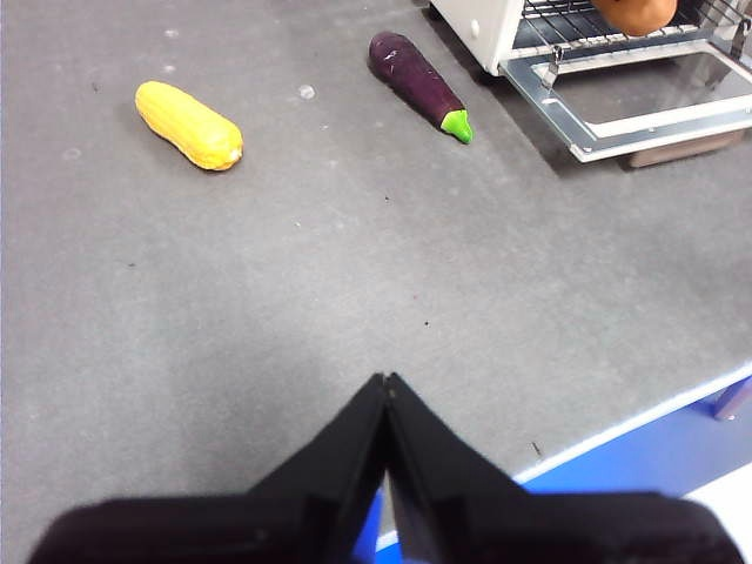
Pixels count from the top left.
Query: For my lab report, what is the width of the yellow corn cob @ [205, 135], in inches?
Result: About 1.7 in
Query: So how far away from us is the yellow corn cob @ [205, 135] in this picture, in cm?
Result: About 46.0 cm
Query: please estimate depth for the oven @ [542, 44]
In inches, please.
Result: About 23.1 in
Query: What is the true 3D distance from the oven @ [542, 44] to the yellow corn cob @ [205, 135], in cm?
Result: About 37.6 cm
